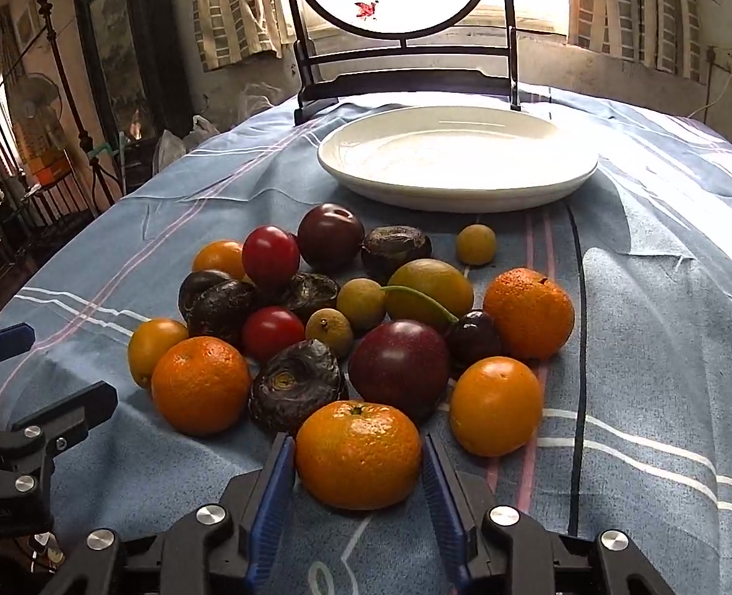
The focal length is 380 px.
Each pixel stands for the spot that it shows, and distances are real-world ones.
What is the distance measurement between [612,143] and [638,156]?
0.043 meters

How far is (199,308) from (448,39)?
1.272 meters

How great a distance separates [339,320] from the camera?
17.7 centimetres

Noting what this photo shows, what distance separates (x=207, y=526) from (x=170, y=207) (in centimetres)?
39.8

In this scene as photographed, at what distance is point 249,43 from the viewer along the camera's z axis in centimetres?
104.0

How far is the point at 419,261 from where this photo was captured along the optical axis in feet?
0.592

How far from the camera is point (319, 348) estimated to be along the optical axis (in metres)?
0.158

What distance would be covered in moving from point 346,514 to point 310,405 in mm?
44

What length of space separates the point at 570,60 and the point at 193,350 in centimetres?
130.4

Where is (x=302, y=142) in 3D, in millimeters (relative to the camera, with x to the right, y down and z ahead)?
(-73, -187, 425)

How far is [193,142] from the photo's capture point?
4.083 feet

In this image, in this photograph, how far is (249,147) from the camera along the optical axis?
50.0cm

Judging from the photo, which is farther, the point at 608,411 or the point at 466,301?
the point at 466,301

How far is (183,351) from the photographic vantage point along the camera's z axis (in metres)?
0.149

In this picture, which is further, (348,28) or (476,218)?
(348,28)

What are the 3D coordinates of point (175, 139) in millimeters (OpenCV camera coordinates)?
(-685, -601, 1191)

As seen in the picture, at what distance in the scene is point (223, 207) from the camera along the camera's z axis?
0.350 metres

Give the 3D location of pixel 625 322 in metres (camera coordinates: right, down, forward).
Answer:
(0.135, 0.008, 0.166)

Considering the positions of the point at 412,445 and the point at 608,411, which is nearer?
the point at 412,445

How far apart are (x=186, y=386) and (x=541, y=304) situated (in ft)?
0.497

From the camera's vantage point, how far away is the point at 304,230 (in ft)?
0.744

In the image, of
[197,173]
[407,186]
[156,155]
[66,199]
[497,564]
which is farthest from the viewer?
[66,199]

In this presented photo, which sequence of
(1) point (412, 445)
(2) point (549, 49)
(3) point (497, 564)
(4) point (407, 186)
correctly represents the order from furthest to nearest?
(2) point (549, 49) > (4) point (407, 186) > (1) point (412, 445) > (3) point (497, 564)
